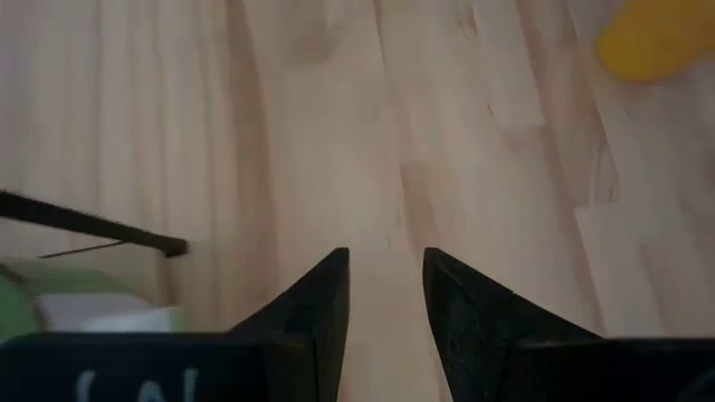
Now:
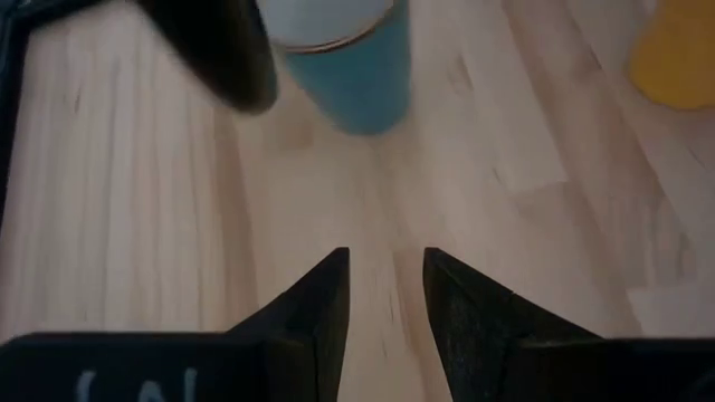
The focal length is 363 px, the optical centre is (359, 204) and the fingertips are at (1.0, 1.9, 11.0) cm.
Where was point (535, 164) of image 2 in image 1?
[521, 108]
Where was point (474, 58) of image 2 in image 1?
[480, 9]
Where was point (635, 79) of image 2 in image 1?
[599, 53]
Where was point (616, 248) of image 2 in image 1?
[571, 179]
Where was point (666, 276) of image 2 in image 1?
[602, 200]
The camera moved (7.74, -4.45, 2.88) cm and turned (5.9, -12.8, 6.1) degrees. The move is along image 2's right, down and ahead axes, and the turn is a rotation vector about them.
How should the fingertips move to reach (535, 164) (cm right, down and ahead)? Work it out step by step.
Same point in image 1: (521, 108)
Lens distortion: small
Corrected for the turn = (521, 108) rotated by (-5.9, 12.8, -6.1) degrees = (614, 114)
Disparity in x = 614 − 535 = 79 px
Pixels from centre = 614 − 359 = 255 px
Depth = (focal length × move right − pixels from centre × move ahead) ÷ disparity = (363 × 7.74 − 255 × 2.88) ÷ 79 = (2809.62 − 734.4) ÷ 79 = 2075.22 ÷ 79 = 26.3 cm
Right of the camera = (x − centre x) × depth ÷ focal length = (535 − 359) × 26.3 ÷ 363 = 12.8 cm
Down from the camera = (y − centre y) × depth ÷ focal length = (164 − 204) × 26.3 ÷ 363 = -2.9 cm
From the fingertips = (right, down, depth) − fingertips = (12.8, -2.9, 26.3) − (1.0, 1.9, 11.0) = (11.8, -4.8, 15.3) cm
Between the fingers? no
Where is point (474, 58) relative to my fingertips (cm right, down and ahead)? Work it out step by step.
Same point in image 1: (480, 9)
Lens distortion: small
Corrected for the turn = (480, 9) rotated by (-5.9, 12.8, -6.1) degrees = (548, 22)
Disparity in x = 548 − 474 = 74 px
Pixels from centre = 548 − 359 = 189 px
Depth = (focal length × move right − pixels from centre × move ahead) ÷ disparity = (363 × 7.74 − 189 × 2.88) ÷ 74 = (2809.62 − 544.32) ÷ 74 = 2265.3 ÷ 74 = 30.6 cm
Right of the camera ≈ 9.8 cm
Down from the camera ≈ -12.5 cm
From the fingertips = (right, down, depth) − fingertips = (9.8, -12.5, 30.6) − (1.0, 1.9, 11.0) = (8.8, -14.4, 19.6) cm
Between the fingers? no
